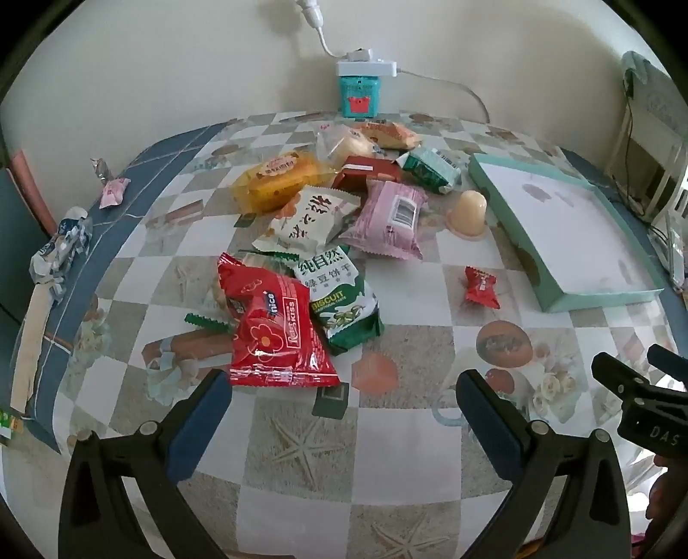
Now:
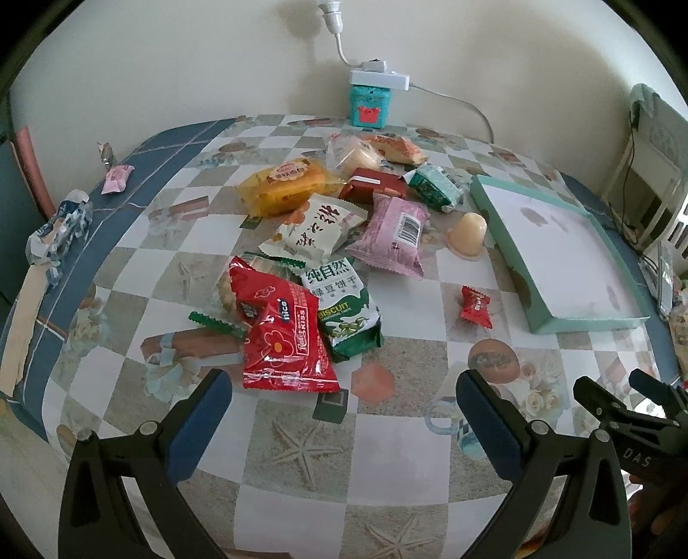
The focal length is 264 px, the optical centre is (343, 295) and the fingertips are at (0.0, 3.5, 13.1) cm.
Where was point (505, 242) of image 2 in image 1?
[508, 219]
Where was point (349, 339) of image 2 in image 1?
[346, 329]
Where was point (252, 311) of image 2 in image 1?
[242, 306]
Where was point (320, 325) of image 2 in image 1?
[314, 317]
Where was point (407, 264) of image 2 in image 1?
[405, 248]
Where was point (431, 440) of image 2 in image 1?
[440, 432]
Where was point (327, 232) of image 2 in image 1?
[319, 223]
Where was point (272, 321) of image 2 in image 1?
[259, 315]
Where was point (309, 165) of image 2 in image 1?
[298, 157]
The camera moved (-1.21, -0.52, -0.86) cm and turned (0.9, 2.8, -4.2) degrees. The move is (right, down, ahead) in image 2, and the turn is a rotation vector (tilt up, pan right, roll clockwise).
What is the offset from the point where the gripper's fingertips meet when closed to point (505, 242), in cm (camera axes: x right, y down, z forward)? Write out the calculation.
Match in image 1: (508, 219)
Lens distortion: too large to triangulate
Depth by eye ≈ 24.5 cm
Right of the camera ≈ 17.7 cm
Down from the camera ≈ -5.8 cm
From the fingertips = (right, down, depth) - fingertips = (17.7, -5.8, 24.5) - (0.0, 3.5, 13.1) = (17.7, -9.3, 11.4) cm
Would closing now pinch that exact spot? no
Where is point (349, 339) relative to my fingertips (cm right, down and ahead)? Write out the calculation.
Match in image 1: (346, 329)
Lens distortion: small
Corrected for the turn = (346, 329) rotated by (-0.9, -2.8, 4.2) degrees = (330, 333)
Shift in x = 330 - 349 = -19 px
Pixels from centre = 330 - 343 = -13 px
Depth = (focal length × move right - pixels from centre × move ahead) / shift = (264 × (-1.21) - (-13) × (-0.86)) / (-19) = (-319.44 - 11.18) / (-19) = -330.62 / (-19) = 17.4 cm
Right of the camera = (x - centre x) × depth / focal length = (349 - 343) × 17.4 / 264 = 0.4 cm
Down from the camera = (y - centre y) × depth / focal length = (339 - 295) × 17.4 / 264 = 2.9 cm
From the fingertips = (right, down, depth) - fingertips = (0.4, 2.9, 17.4) - (0.0, 3.5, 13.1) = (0.4, -0.6, 4.3) cm
Would closing now pinch that exact spot? no
